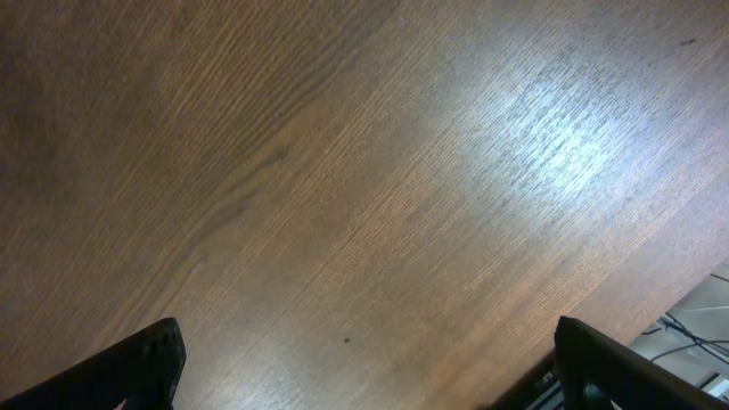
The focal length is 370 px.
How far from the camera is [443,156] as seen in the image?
256 millimetres

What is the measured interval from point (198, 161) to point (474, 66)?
18.5 centimetres

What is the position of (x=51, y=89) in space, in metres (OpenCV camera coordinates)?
(-0.174, -0.064, 0.206)

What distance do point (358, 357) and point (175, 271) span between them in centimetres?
16.1

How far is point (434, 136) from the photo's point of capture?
0.249 metres

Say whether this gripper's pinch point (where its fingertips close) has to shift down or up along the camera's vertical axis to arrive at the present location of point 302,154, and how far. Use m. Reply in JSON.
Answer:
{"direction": "up", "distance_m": 0.067}

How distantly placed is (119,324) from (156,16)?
0.213 meters

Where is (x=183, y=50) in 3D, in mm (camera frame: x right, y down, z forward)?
(-101, -87, 209)

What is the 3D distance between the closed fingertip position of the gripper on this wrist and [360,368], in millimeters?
248

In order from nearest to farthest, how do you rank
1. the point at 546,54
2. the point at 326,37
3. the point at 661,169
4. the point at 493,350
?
the point at 326,37 → the point at 546,54 → the point at 661,169 → the point at 493,350

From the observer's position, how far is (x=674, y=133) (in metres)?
0.276

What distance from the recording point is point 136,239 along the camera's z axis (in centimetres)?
24.6

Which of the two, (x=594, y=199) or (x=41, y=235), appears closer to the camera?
(x=41, y=235)

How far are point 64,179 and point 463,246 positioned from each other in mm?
273

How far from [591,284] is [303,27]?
31.1cm

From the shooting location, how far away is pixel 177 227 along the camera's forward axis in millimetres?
247

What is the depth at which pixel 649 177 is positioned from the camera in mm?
287

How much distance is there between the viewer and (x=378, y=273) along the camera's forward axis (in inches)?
11.20

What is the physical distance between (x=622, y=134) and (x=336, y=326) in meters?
0.261

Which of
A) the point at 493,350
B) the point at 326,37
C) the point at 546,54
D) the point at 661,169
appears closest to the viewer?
the point at 326,37

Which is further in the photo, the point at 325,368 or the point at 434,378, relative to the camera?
the point at 434,378

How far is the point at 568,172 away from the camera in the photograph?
0.275 metres

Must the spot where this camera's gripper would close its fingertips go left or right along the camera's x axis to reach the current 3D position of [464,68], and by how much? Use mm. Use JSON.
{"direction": "right", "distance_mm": 66}

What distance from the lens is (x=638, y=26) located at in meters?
0.241

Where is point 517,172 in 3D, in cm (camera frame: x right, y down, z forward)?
(11.4, -2.3, 26.9)

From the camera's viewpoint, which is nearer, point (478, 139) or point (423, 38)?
point (423, 38)

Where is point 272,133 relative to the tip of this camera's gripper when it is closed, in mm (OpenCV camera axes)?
(-56, -79, 139)
